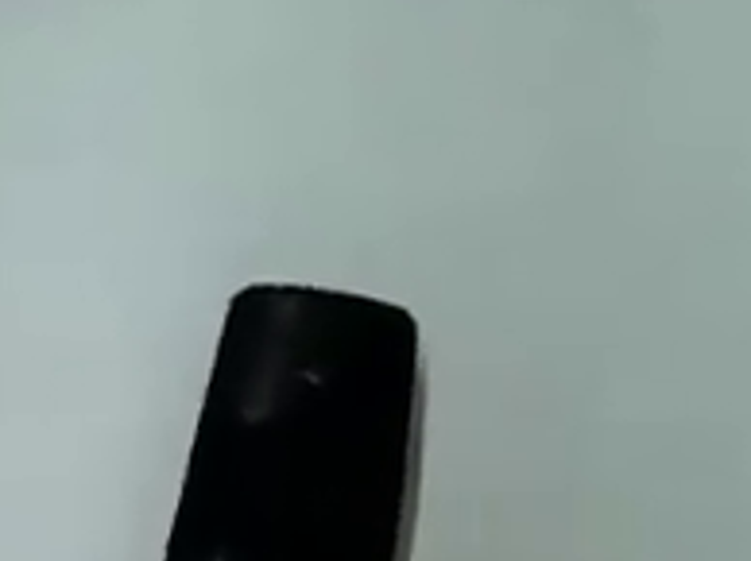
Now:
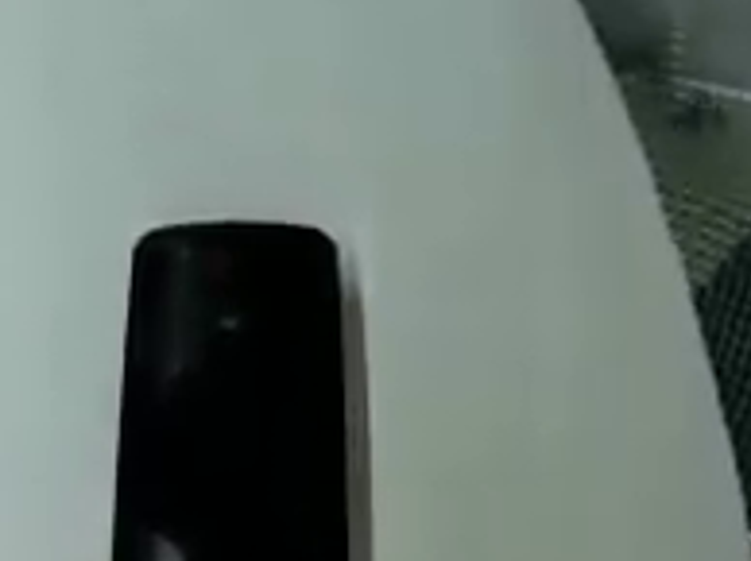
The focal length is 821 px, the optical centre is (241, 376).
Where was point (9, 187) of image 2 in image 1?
out of view
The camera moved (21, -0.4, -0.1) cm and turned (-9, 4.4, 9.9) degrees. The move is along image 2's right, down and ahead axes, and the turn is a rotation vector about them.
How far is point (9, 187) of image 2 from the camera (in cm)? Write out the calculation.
Match in image 1: out of view, so can't triangulate
Depth ≈ 16.5 cm
